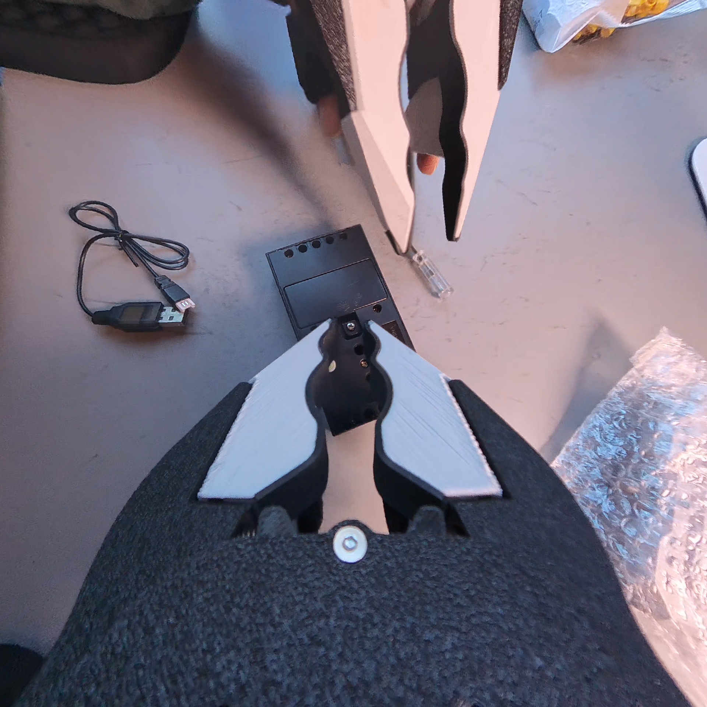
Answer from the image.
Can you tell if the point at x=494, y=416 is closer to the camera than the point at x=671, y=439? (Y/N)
Y
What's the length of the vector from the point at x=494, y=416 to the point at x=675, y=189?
The distance from the point at x=494, y=416 to the point at x=675, y=189 is 27.6 centimetres.
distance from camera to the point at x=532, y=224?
Measured from the camera, the point at x=532, y=224 is 20.5 centimetres away.
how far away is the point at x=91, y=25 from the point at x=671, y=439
distance from the point at x=671, y=439 to the point at x=91, y=25 is roughly 41.1 centimetres
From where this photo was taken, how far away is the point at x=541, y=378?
Along the camera's viewing axis, the point at x=541, y=378 is 18.3 centimetres out.
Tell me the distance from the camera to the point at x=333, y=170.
From the viewpoint of this photo, the point at x=333, y=170 is 20.3 centimetres away.
